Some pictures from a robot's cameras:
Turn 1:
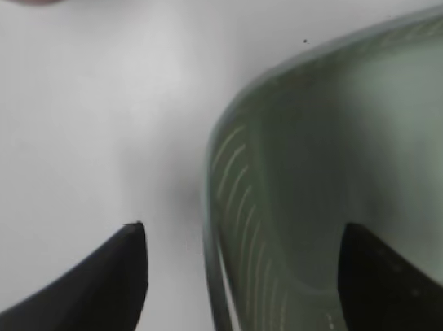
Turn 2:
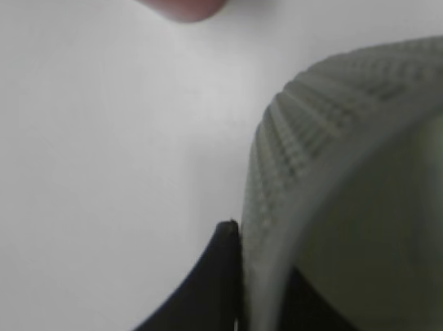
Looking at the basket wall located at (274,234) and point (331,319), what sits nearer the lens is point (331,319).
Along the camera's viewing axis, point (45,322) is 0.277 meters out.
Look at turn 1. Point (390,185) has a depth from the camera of 0.182 meters.
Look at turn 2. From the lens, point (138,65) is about 0.230 meters away.
